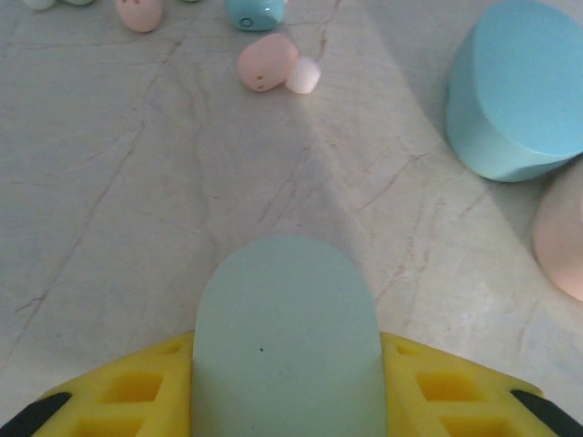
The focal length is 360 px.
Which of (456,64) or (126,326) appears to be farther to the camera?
(456,64)

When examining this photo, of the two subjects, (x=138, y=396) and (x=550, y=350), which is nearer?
(x=138, y=396)

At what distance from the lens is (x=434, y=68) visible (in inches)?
5.29

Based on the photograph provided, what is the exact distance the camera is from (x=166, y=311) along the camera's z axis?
0.099 m

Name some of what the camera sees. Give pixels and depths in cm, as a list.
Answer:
- mint case [284, 337]: 7.4 cm

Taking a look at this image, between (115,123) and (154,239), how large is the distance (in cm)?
4.3

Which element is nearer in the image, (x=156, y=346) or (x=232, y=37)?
(x=156, y=346)

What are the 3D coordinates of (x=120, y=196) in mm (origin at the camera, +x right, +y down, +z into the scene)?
(-51, -7, 109)

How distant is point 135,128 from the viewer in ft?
0.384

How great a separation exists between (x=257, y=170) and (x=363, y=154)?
36mm

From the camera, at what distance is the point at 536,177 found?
0.122 m

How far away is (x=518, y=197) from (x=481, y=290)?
0.037m

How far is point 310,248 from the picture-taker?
0.084 m

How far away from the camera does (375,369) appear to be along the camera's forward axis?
7.2 centimetres

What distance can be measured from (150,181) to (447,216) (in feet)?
0.312

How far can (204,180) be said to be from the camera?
113 mm

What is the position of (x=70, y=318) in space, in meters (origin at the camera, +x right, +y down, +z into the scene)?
(-0.059, 0.027, 0.097)

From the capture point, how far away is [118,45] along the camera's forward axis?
0.419 ft
